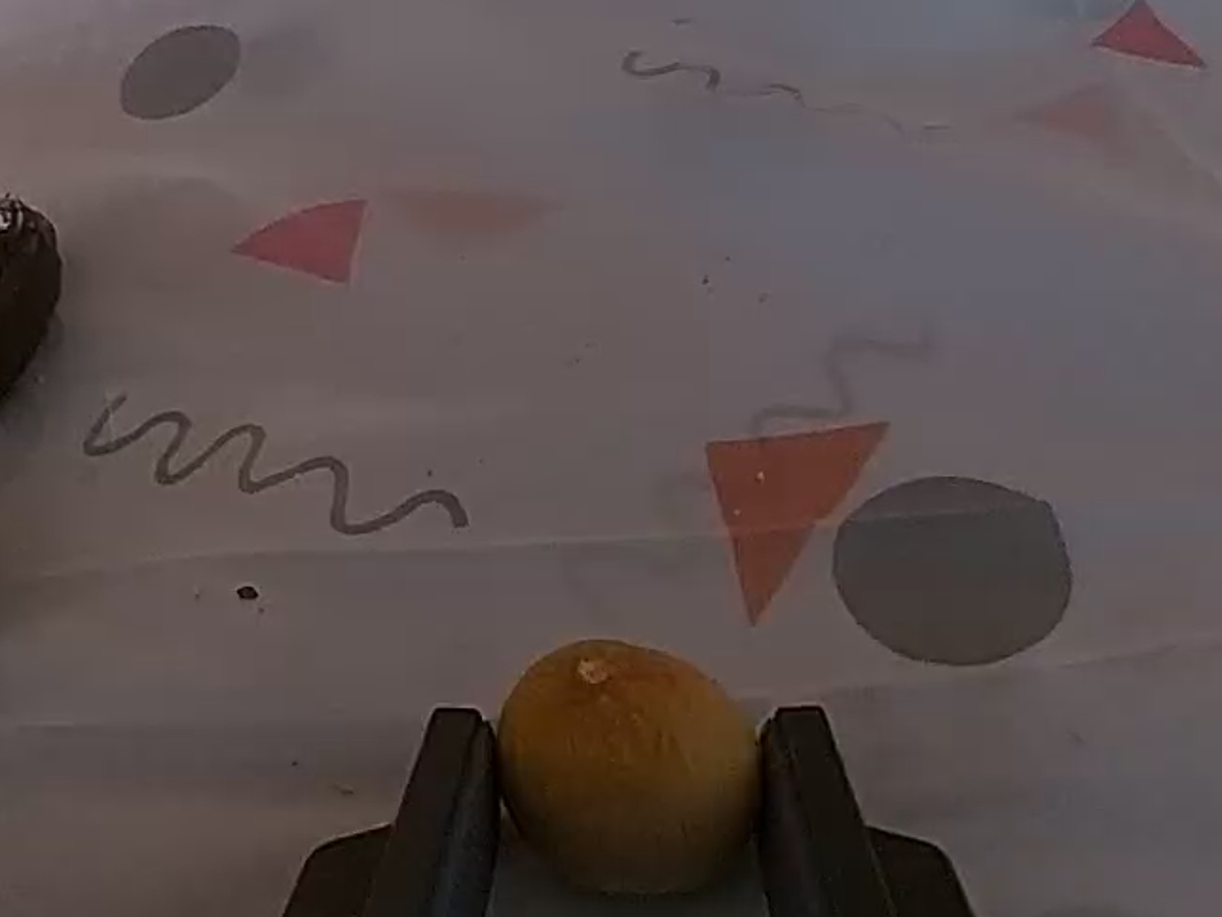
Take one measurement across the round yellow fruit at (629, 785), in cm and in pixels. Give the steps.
Real size ≈ 2.5 cm
Edge pixels: (629, 644), (629, 893)
Apparent size = 893 − 644 = 249 px
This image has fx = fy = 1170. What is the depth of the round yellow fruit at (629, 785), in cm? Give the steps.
Depth = focal length × real size / apparent size = 1170 × 2.5 / 249 = 11.7 cm
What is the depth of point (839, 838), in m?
0.094
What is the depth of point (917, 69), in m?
0.222
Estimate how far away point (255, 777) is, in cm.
12.9
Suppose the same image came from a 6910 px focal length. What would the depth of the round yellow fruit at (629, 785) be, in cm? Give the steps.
Depth = focal length × real size / apparent size = 6910 × 2.5 / 249 = 69.4 cm
